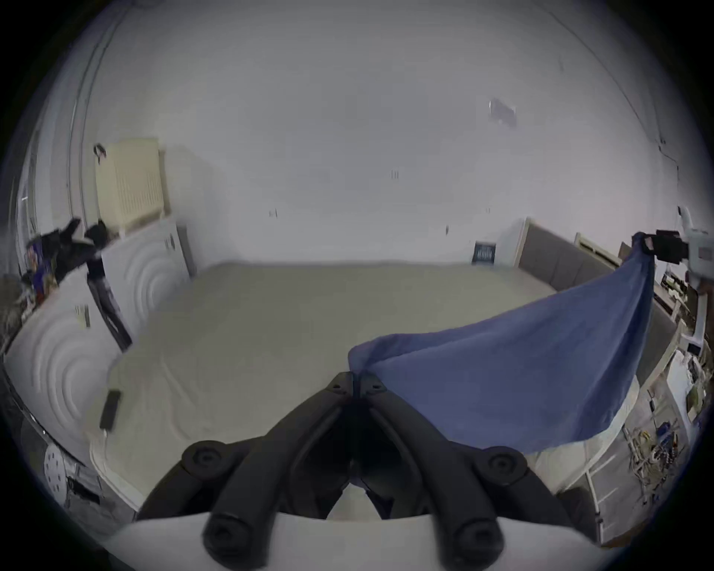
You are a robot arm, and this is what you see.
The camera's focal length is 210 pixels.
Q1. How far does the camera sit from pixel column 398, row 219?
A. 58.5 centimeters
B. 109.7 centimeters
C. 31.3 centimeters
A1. B

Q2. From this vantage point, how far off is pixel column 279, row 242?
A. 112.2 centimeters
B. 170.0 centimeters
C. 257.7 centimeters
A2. A

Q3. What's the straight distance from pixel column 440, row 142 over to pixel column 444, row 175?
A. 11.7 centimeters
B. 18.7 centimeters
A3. B

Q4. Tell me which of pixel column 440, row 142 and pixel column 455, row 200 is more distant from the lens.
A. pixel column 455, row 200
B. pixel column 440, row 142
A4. A

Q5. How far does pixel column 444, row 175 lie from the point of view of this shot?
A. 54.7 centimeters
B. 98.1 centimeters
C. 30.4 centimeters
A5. B

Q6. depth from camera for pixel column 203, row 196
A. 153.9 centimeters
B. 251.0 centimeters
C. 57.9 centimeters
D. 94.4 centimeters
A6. D

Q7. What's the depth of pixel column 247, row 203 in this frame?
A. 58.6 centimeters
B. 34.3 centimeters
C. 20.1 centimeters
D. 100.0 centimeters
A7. D

